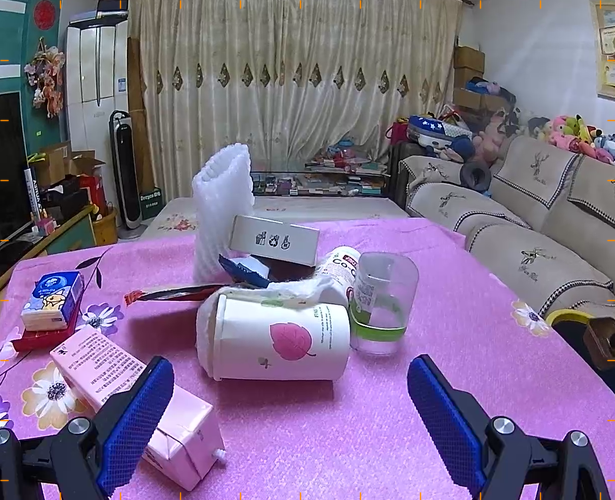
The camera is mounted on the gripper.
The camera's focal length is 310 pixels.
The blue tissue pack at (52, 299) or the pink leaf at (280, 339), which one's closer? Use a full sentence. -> Between the blue tissue pack at (52, 299) and the pink leaf at (280, 339), the nearer to the camera turns out to be the pink leaf.
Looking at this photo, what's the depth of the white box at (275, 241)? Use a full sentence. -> The estimated depth of the white box at (275, 241) from the camera is 250mm.
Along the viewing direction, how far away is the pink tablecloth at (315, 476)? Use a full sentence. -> The range from the camera to the pink tablecloth at (315, 476) is 142mm.
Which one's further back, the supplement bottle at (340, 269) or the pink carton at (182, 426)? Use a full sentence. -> Of the two, the supplement bottle at (340, 269) and the pink carton at (182, 426), the farther is the supplement bottle.
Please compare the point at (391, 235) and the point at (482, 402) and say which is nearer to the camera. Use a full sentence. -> The point at (391, 235) and the point at (482, 402) differ in depth, and the closer of them is the point at (482, 402).
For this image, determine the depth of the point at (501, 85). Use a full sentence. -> In this image, the depth of the point at (501, 85) is roughly 2013mm.
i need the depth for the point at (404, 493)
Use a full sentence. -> The camera sees the point at (404, 493) at a depth of 131mm.
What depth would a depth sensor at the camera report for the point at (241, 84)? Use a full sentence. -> In camera coordinates, the point at (241, 84) has a depth of 2368mm.
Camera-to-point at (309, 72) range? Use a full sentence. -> Relative to the camera, the point at (309, 72) sits at a depth of 2368mm.
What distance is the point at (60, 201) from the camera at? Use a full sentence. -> The depth of the point at (60, 201) is 1379mm.
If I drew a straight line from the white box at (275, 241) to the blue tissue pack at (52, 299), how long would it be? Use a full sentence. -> The segment joining the white box at (275, 241) and the blue tissue pack at (52, 299) has a length of 222mm.
